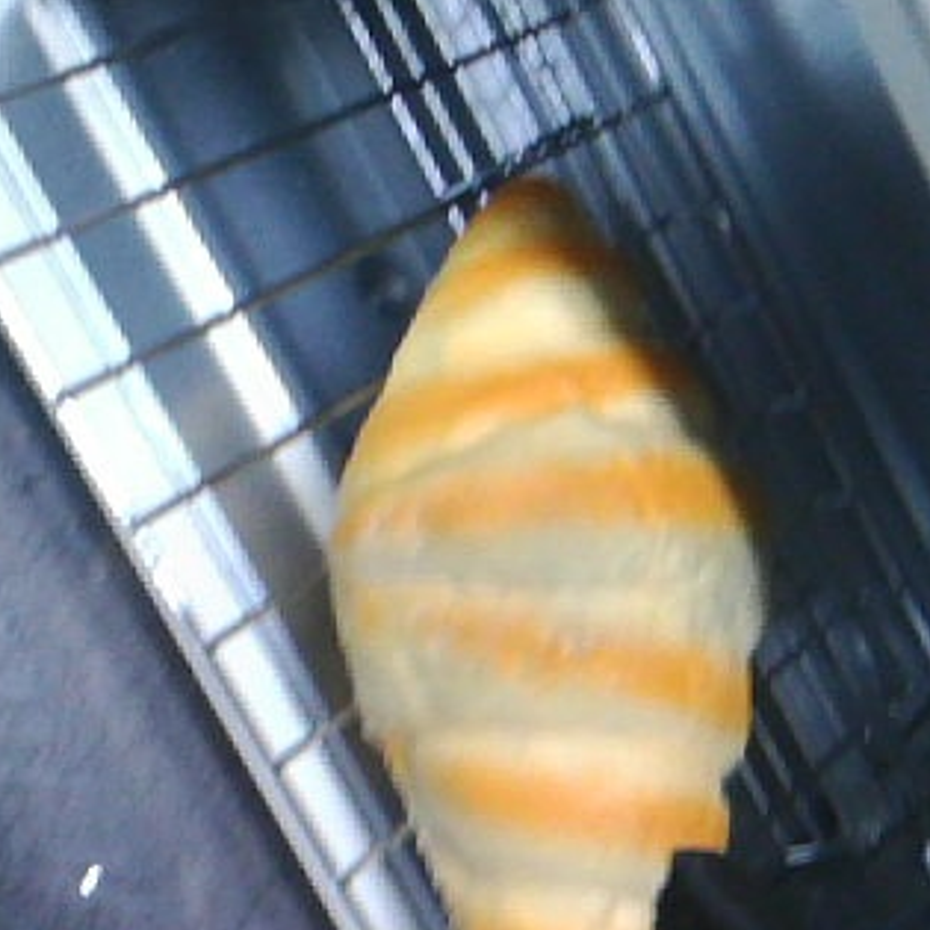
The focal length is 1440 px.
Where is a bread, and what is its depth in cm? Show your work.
Location: (541, 559)
Endpoints: (352, 679), (757, 571)
Size in pixels = √((757 - 352)² + (679 - 571)²) = 419 px
Actual size ≈ 6.9 cm
Distance from the camera = focal length × actual size / size in pixels = 1440 × 6.9 / 419 = 23.7 cm
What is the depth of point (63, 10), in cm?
27.2
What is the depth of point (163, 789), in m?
0.302
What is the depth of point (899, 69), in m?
0.155
